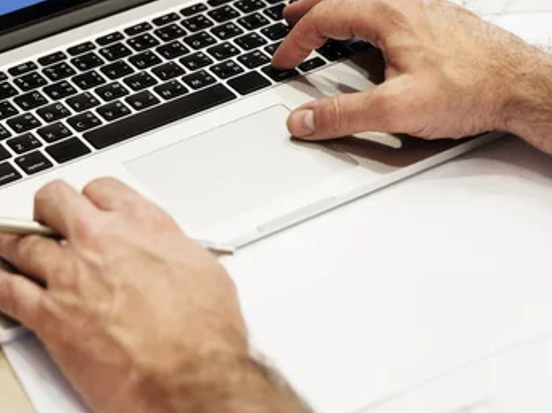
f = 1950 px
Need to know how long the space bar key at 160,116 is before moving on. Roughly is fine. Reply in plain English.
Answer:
Roughly 0.09 m at its longest.
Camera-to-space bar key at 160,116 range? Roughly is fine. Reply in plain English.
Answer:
The depth is 1.09 m.
